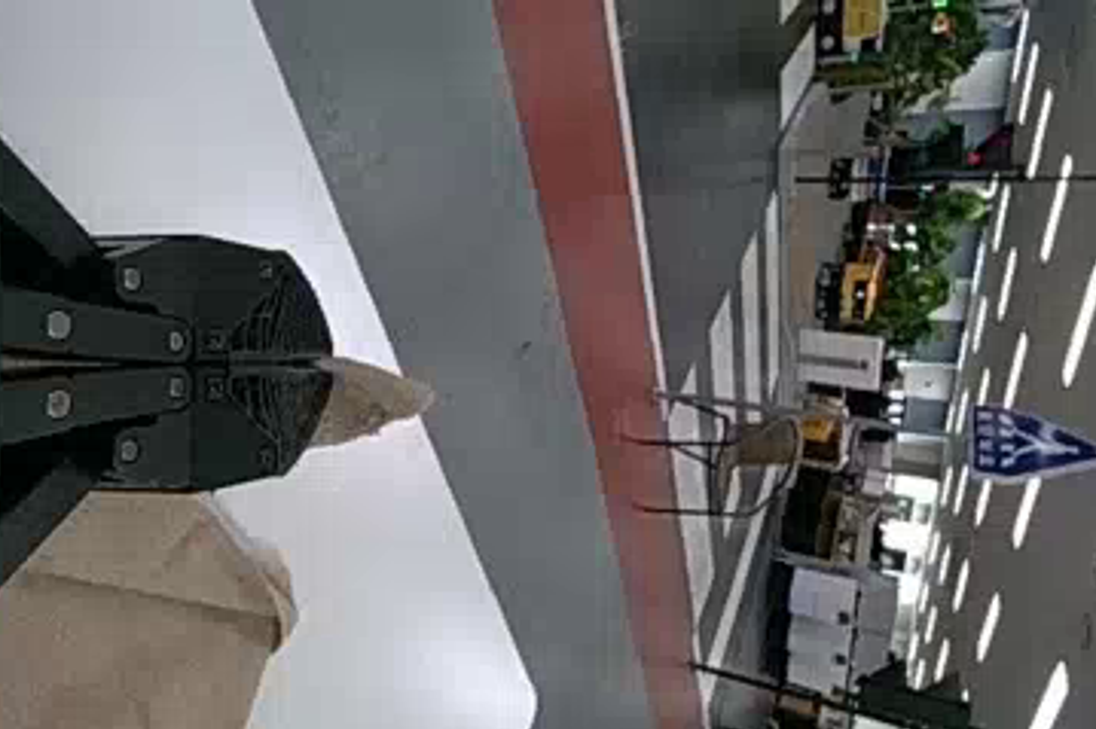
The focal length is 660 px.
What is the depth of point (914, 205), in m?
11.434
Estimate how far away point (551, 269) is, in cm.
251.4
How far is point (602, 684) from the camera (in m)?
3.518
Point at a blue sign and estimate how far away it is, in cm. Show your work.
Position in the image: (1027, 449)
Endpoints: (972, 443), (1094, 443)
Span in pixels = 1094 - 972 = 122 px
Physical span ≈ 53.7 cm
Depth = focal length × physical span / span in pixels = 660 × 53.7 / 122 = 290.5 cm
